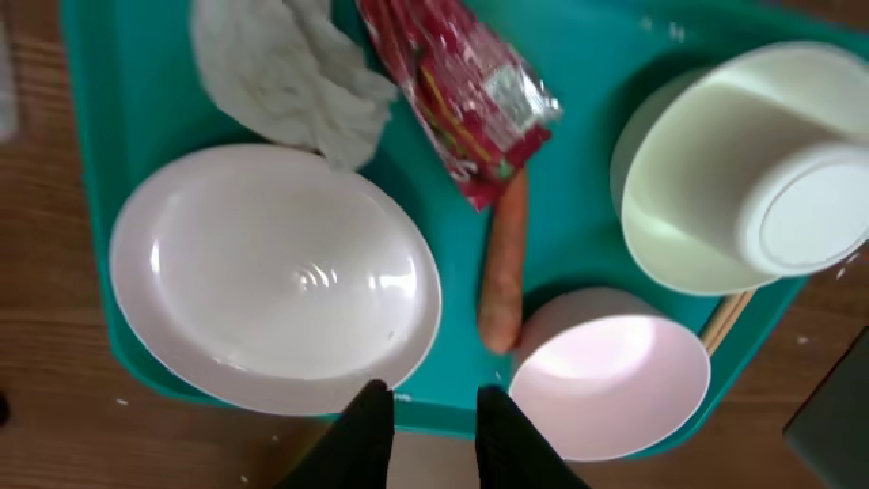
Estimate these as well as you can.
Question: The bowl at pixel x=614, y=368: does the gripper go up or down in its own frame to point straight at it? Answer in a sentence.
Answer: You'd move down.

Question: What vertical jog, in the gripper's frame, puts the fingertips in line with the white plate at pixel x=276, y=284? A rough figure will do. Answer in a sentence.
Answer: Move the gripper 7 centimetres down.

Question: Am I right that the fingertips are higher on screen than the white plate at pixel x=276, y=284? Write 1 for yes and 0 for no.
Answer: 0.

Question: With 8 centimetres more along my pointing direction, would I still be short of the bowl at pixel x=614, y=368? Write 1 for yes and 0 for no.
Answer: 1

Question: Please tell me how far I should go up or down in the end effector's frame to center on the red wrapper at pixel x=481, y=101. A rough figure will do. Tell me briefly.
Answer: 4 centimetres up relative to the gripper axis.

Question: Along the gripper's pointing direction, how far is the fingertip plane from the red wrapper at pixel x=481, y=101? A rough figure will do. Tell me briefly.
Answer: 15 centimetres more.

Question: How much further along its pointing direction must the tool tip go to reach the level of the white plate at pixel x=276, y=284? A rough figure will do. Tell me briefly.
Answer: About 16 centimetres, forward only.

